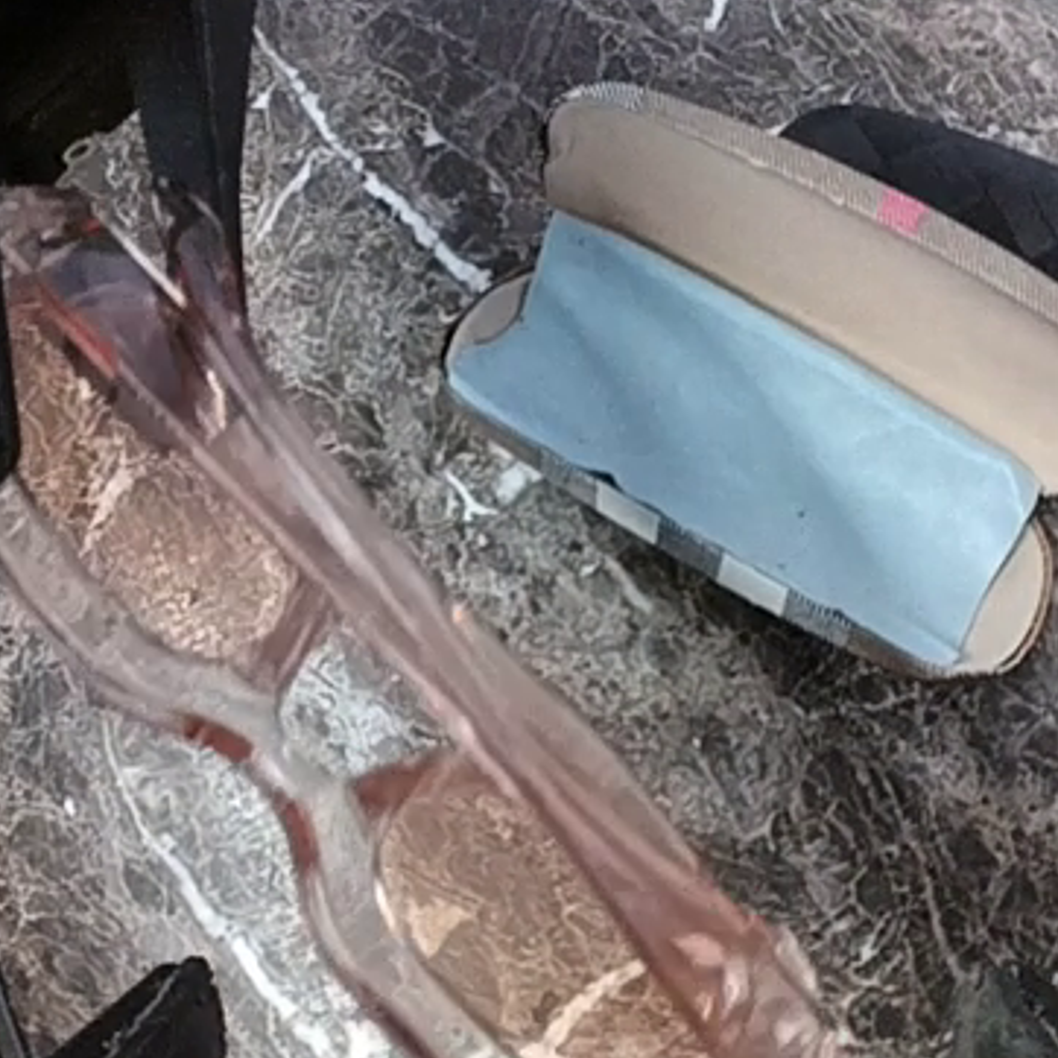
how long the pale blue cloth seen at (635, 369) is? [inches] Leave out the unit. 5
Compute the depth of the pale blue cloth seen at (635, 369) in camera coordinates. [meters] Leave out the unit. 0.25
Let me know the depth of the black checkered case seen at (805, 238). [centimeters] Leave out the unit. 21
